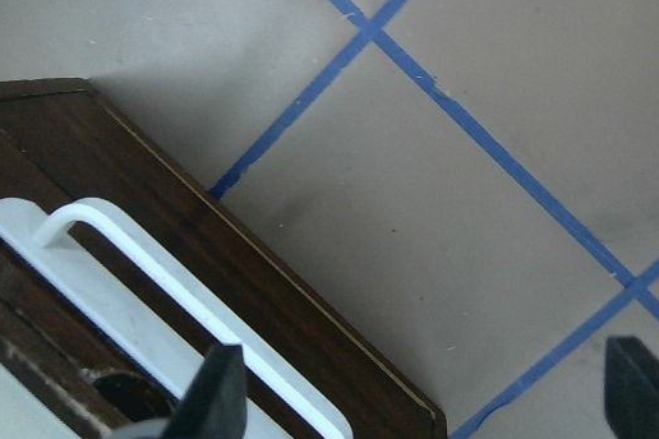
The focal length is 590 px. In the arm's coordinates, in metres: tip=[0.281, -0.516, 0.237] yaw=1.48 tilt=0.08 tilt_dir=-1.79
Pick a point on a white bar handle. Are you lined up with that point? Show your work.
White bar handle: at (12, 216)
Spot straight below the gripper: (427, 191)
Error right in the image ~ -0.174 m
Error up in the image ~ 0.020 m, after correcting for the viewing angle (in raw pixels, the point is below the landing spot)
Image right, in the arm's axes = (cos(yaw), sin(yaw)) = (cos(1.48), sin(1.48)) = (0.091, 0.996)
Image up, in the arm's axes = (-sin(yaw), cos(yaw)) = (-0.996, 0.091)
Move = error right * image right + error up * image up = -0.174 * (0.091, 0.996) + 0.020 * (-0.996, 0.091) = (-0.036, -0.171) m
Goal = tip + move = (0.281, -0.516) + (-0.036, -0.171) = (0.245, -0.687) m
Distance to move = sqrt((-0.036)**2 + (-0.171)**2) = 0.175 m
Lined up (within 0.02 m)? 0.175 >= 0.02, so no
